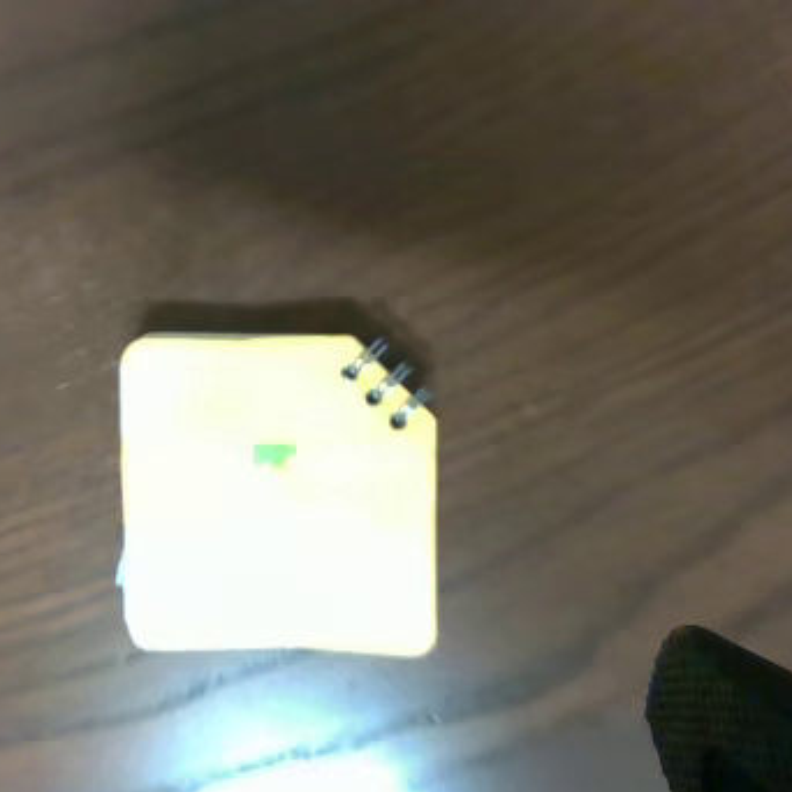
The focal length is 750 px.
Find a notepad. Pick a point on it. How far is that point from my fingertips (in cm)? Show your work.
Where the fingertips would meet: at (288, 689), depth ~ 9.5 cm
Notepad: at (279, 431), depth ~ 18.7 cm
Forward = object depth - fingertip depth = 18.7 - 9.5 = 9.2 cm
Right of the fingertips ~ -0.2 cm
Down from the fingertips ~ -3.0 cm
Total distance = sqrt(forward**2 + right**2 + down**2) = sqrt(9.2**2 + (-0.2)**2 + (-3.0)**2) = 9.7 cm
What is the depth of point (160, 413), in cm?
18.9
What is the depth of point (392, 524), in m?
0.19
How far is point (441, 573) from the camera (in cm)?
20.5
